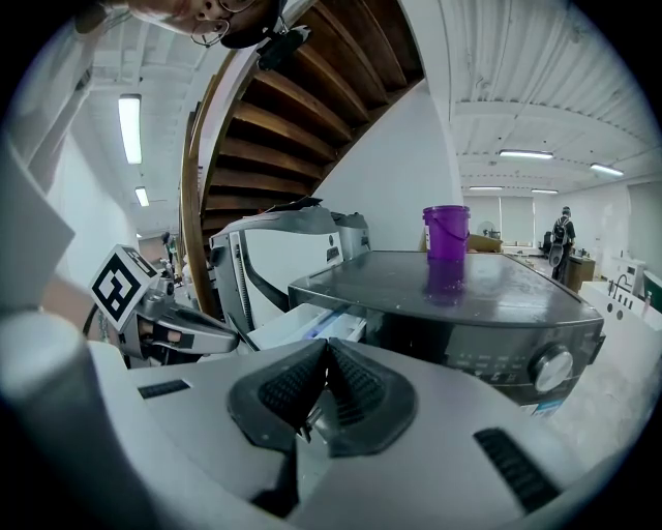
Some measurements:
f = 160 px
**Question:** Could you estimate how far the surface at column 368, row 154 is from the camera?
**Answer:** 56.9 inches

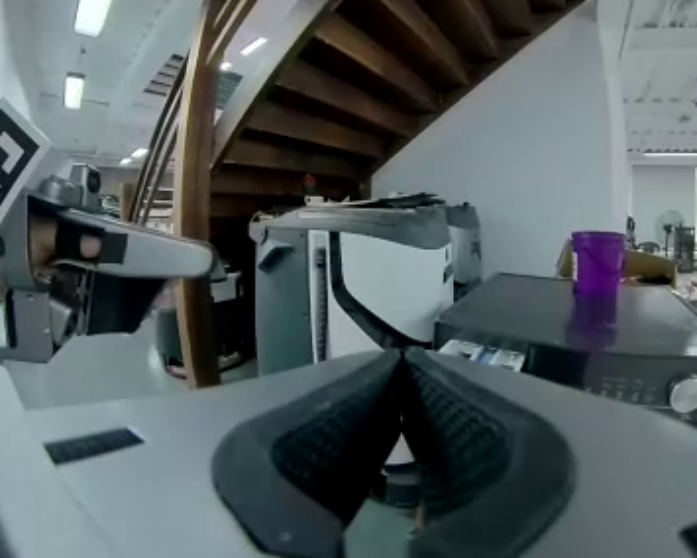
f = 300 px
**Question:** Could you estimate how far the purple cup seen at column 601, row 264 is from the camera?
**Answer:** 25.2 inches

